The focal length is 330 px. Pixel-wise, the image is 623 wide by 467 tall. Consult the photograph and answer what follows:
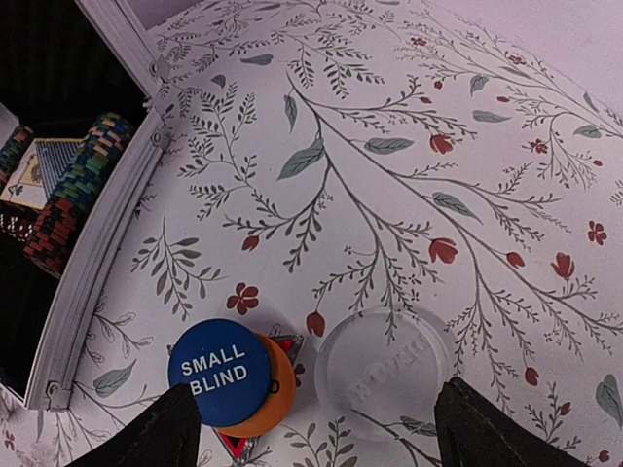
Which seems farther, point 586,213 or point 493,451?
point 586,213

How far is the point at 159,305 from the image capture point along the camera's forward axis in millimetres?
167

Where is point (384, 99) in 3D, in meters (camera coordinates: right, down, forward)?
(0.050, -0.093, 0.219)

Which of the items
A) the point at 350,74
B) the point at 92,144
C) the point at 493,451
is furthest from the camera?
the point at 350,74

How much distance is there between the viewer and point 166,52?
0.302 metres

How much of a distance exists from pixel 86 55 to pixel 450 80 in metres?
0.273

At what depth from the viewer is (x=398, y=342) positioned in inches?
5.50

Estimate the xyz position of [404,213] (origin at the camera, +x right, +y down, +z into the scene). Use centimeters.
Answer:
(5.0, -1.0, 17.5)

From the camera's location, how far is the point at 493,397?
12.5 cm

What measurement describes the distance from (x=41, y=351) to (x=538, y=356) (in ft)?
0.832

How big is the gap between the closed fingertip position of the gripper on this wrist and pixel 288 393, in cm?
4.1

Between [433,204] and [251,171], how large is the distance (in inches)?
4.34

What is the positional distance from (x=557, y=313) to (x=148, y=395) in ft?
0.710

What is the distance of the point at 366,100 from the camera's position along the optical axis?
0.722 ft

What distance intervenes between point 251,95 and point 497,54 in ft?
0.722

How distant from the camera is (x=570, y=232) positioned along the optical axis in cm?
15.5

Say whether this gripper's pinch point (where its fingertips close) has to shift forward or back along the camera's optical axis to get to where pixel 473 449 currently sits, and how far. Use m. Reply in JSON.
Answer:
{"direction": "back", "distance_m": 0.026}

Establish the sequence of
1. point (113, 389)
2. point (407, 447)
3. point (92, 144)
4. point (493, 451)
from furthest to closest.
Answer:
point (92, 144)
point (113, 389)
point (407, 447)
point (493, 451)

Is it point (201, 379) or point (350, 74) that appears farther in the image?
point (350, 74)

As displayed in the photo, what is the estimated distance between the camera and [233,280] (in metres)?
0.169

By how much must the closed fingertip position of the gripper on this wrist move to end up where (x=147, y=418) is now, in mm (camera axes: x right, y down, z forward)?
(-44, -4, -25)

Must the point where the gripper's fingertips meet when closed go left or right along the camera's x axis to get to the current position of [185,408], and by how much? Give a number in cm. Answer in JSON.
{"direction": "left", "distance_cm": 3.9}

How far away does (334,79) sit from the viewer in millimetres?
236

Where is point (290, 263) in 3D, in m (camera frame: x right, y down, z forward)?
(-0.011, 0.016, 0.170)

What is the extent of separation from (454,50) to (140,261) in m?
0.295

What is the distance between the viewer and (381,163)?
0.631 ft
